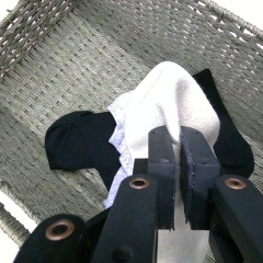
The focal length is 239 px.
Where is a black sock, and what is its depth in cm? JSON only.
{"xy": [80, 143], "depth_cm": 29.7}
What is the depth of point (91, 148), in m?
0.290
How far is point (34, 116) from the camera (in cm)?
31.9
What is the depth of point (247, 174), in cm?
28.3
